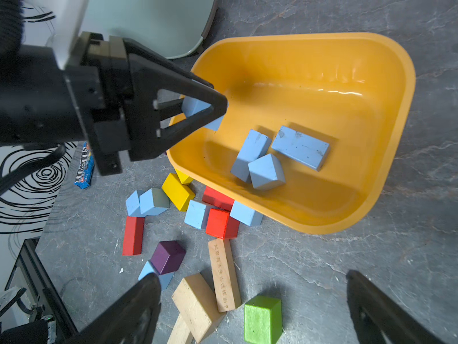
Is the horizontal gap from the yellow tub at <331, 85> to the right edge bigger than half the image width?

no

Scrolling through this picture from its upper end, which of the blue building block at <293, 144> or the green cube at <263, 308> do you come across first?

the blue building block

